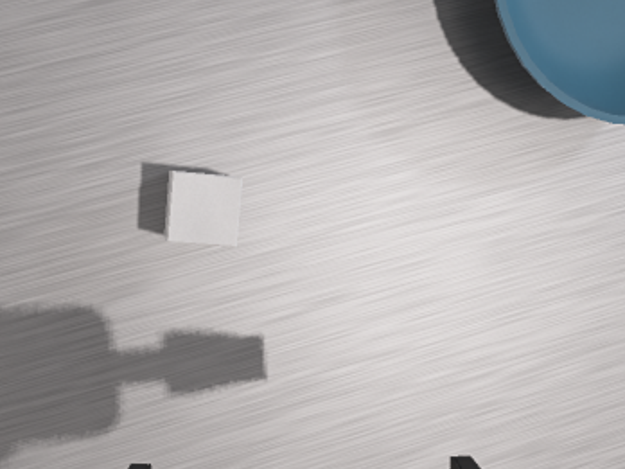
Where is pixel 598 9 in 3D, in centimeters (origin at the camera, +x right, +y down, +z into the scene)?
(10.9, -8.7, 26.9)

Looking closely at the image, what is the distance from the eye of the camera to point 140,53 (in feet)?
0.76

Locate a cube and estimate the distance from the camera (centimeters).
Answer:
[203,209], 21.7 centimeters

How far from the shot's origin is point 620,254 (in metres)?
0.29

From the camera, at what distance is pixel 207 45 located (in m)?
0.24

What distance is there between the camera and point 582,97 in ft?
0.84

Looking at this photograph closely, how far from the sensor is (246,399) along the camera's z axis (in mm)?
252

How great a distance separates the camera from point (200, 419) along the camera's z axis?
24.8cm

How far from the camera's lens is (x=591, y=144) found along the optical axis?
0.914 feet

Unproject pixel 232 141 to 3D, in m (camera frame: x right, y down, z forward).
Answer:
(-0.031, -0.035, 0.241)

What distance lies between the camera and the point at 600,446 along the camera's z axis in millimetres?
295
